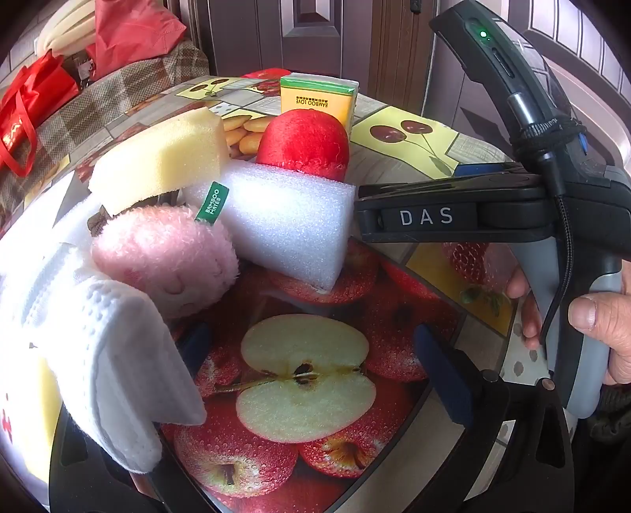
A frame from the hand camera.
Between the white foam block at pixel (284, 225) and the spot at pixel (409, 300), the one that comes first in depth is the white foam block at pixel (284, 225).
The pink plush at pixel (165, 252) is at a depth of 8 cm.
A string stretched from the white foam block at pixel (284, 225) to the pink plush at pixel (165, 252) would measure 5 cm.
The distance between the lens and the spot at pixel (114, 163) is 7 cm.
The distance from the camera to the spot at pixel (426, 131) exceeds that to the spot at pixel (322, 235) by 13 cm.
